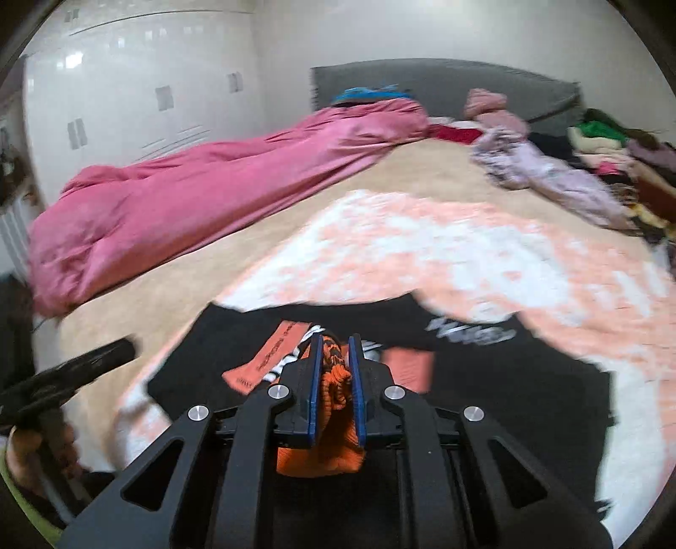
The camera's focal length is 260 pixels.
[request] How far is the black cloth @ (486, 380) from point (162, 382)? Tell me briefly.
[reply] roughly 34.9 cm
[request] What's the length of the vector from point (220, 80) to point (509, 225)? Tell me briefly.
[reply] Looks like 260.9 cm.
[request] Is the distance from the camera to the black cloth @ (486, 380) greater than the distance to point (317, 365)? Write 1 for yes and 0 for no.
[reply] 1
[request] Can you tell how far point (209, 287) is from the camera? Answer in a sentence.
[reply] It's about 39.6 cm away.
[request] I'm trying to tell which is farther from the camera, point (162, 382) or point (119, 212). Tell me briefly.
[reply] Point (119, 212), I'd say.
[request] Of point (509, 225) and point (220, 80), which has the smaller depth? Answer in a sentence.
[reply] The closer one is point (509, 225).
[request] Calculate the distance from point (209, 287) to point (119, 212). Tell me briefly.
[reply] Looks like 38.4 cm.
